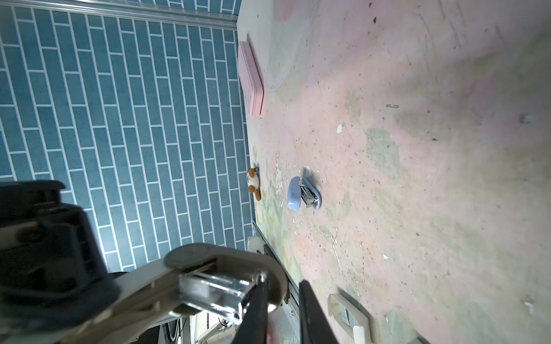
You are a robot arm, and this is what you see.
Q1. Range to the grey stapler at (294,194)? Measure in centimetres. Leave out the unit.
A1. 28.6

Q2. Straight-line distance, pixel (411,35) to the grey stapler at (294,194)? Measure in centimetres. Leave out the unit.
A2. 20.1

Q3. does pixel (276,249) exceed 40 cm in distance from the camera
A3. Yes

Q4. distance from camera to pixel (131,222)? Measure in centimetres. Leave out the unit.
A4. 70.3

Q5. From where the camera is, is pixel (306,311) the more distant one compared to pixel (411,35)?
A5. No

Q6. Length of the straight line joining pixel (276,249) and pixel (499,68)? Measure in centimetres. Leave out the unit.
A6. 53.2

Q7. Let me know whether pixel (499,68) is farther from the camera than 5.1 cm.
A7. Yes

